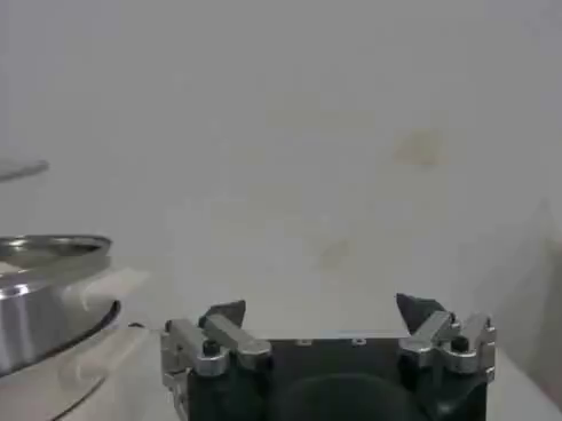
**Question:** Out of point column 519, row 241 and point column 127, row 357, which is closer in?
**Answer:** Point column 127, row 357.

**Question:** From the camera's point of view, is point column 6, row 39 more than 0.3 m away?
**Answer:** Yes.

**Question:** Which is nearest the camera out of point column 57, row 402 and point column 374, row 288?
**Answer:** Point column 57, row 402.

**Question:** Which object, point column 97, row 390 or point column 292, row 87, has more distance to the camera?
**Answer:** Point column 292, row 87.

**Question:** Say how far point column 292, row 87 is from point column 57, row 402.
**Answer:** About 0.530 m.

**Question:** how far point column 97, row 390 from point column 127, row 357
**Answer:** About 0.050 m.

